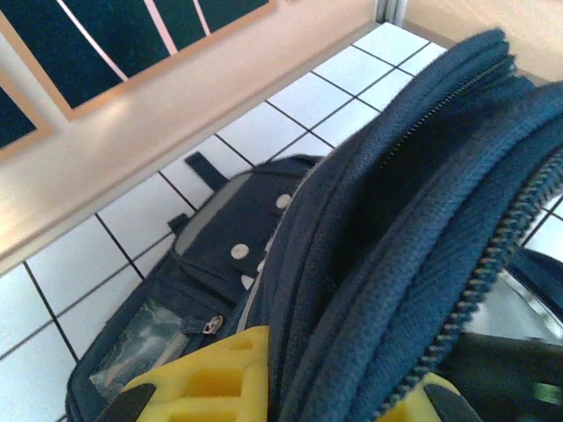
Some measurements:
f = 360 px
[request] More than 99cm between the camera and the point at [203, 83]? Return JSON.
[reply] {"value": false}
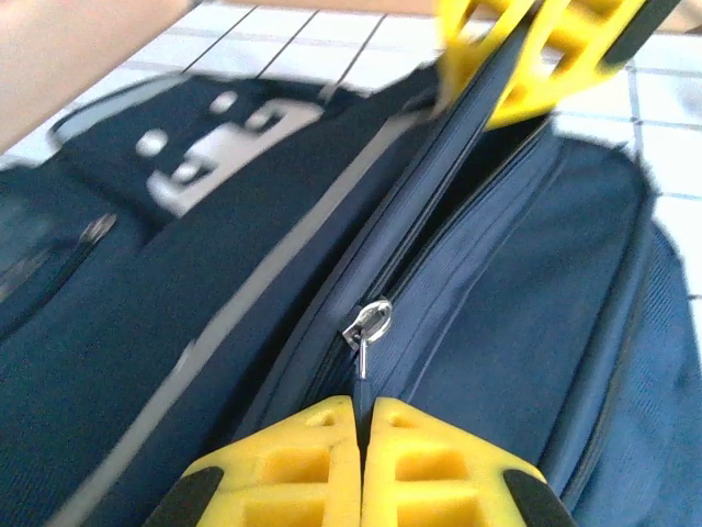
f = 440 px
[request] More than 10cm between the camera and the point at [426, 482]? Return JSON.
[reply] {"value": false}
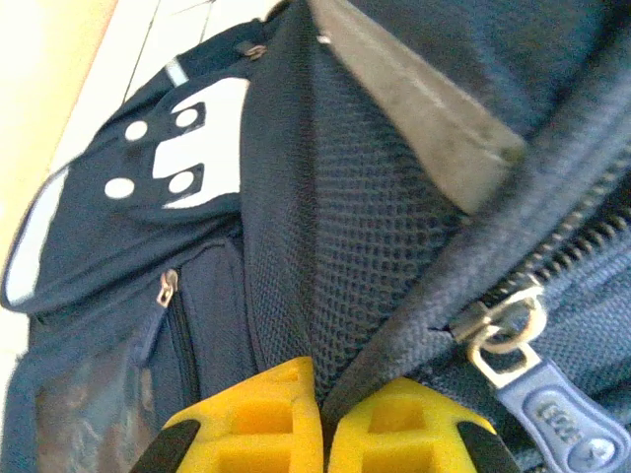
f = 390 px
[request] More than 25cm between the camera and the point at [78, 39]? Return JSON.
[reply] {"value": true}
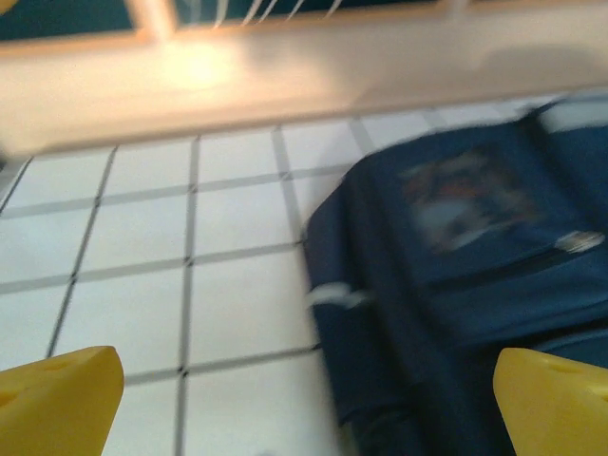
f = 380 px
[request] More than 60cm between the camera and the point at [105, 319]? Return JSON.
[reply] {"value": false}
